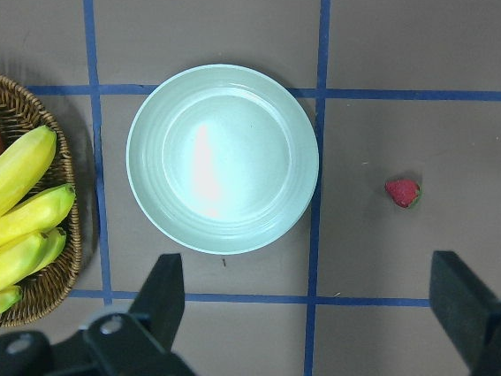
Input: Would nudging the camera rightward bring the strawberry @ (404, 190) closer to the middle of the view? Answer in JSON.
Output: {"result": "yes"}
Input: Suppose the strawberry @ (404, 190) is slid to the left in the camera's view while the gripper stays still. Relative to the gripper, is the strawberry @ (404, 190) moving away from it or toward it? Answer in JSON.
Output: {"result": "toward it"}
